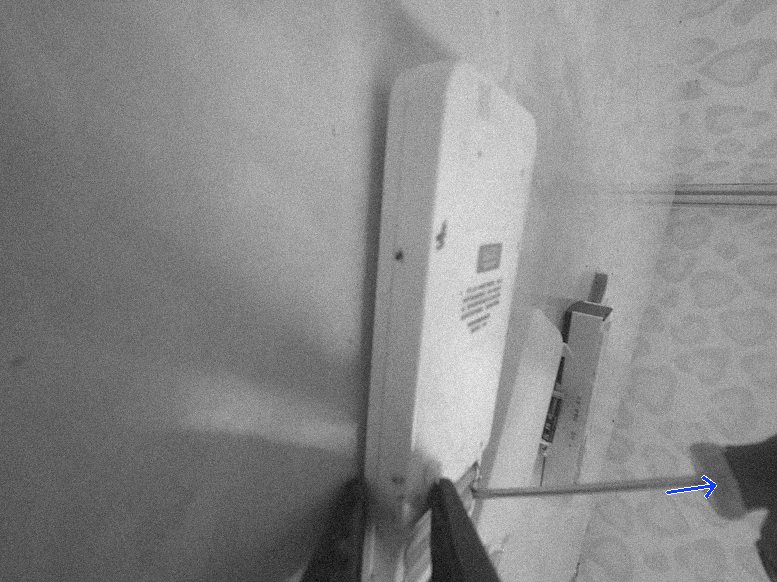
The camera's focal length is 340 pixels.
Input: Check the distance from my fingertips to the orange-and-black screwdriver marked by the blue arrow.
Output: Approximately 3.7 inches.
